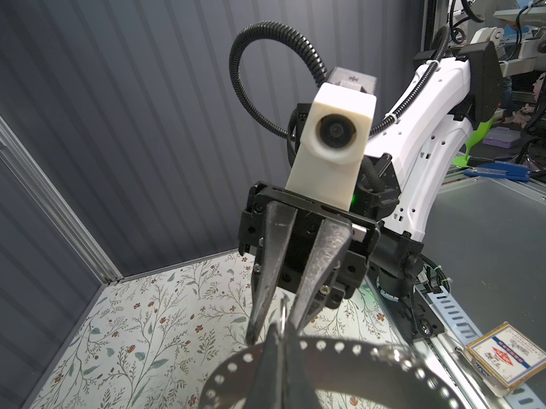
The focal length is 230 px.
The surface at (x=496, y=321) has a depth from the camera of 38.2 centimeters.
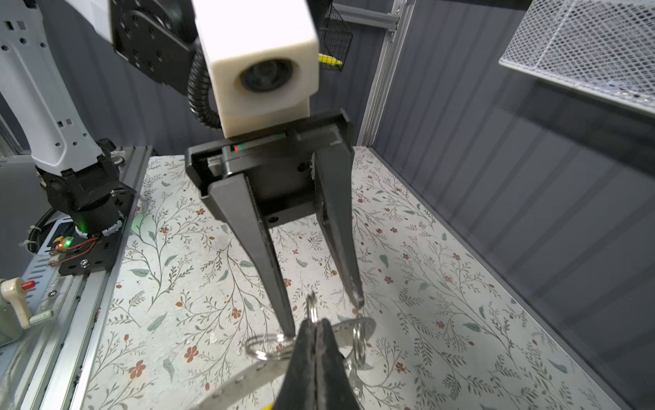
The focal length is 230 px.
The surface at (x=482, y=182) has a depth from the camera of 57.3 centimeters.
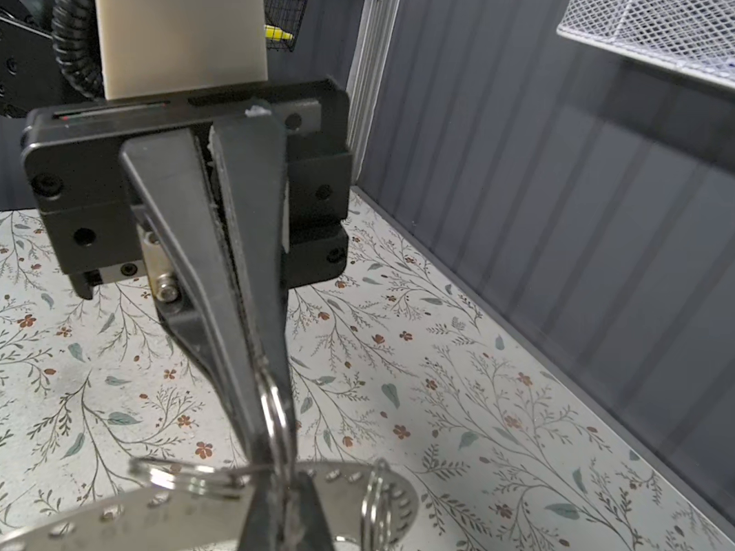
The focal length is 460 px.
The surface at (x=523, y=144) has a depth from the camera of 67.1 centimeters.
